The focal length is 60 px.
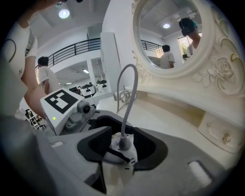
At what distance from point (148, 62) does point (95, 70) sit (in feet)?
13.446

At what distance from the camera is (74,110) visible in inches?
3.60

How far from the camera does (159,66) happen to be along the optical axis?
30.2cm

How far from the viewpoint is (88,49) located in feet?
7.982

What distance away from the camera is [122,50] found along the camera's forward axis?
703 mm

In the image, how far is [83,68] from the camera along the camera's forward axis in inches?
126.92

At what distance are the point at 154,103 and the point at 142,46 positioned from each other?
1.456 ft

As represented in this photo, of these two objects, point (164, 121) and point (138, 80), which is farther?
point (138, 80)

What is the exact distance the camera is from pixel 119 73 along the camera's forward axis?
3.205ft

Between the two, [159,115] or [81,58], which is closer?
[159,115]

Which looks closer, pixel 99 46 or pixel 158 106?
pixel 158 106

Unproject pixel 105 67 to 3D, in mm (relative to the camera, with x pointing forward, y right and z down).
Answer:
(919, -296, -517)

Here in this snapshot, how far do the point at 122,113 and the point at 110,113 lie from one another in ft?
0.524

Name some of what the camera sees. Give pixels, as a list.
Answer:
- drawer knob [225, 138]
- grey plug [123, 142]

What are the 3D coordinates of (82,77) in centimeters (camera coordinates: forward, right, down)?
(359.1, -290.5, -143.6)

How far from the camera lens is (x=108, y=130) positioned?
9.0cm

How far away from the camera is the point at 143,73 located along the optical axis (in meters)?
0.430

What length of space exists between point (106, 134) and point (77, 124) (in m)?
0.059
